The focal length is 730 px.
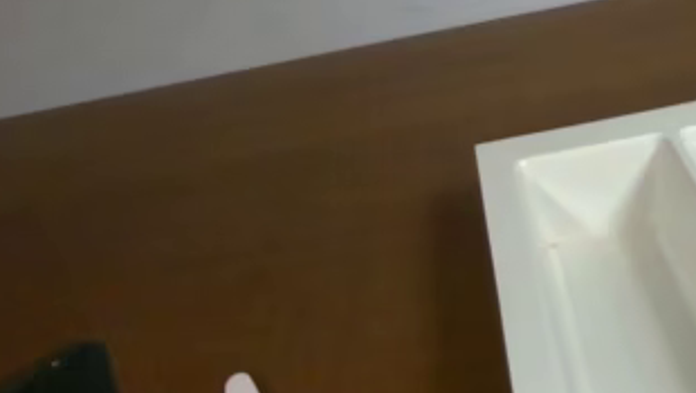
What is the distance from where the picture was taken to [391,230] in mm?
407

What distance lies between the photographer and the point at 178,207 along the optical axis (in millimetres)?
490

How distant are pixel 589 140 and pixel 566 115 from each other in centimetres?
11.8

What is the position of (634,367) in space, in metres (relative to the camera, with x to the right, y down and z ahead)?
(0.115, 0.069, 0.286)

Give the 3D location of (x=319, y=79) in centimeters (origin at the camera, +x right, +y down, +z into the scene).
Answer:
(-2.1, -9.4, 59.1)

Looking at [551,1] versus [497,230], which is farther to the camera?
[551,1]

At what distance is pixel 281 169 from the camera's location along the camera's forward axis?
0.49 meters

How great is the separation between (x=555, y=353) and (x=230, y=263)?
0.23 metres

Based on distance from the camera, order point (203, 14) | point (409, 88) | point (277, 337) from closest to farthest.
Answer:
point (277, 337)
point (409, 88)
point (203, 14)

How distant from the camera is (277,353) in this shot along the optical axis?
35.8cm

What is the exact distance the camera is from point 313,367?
344mm

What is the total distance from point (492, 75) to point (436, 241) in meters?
0.18

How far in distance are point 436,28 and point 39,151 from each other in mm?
333

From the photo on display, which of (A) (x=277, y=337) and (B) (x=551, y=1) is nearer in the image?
(A) (x=277, y=337)

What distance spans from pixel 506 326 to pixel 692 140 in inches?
5.69

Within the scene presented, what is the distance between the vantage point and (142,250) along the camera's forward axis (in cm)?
46.3

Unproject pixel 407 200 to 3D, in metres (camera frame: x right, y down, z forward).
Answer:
(0.035, 0.002, 0.424)

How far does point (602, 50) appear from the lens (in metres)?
0.50

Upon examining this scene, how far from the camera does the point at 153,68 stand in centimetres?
65.3

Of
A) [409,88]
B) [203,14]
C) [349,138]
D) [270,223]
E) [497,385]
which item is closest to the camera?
[497,385]

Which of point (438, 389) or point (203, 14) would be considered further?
point (203, 14)

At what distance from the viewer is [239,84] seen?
62.6 centimetres

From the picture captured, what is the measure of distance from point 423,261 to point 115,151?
11.95 inches
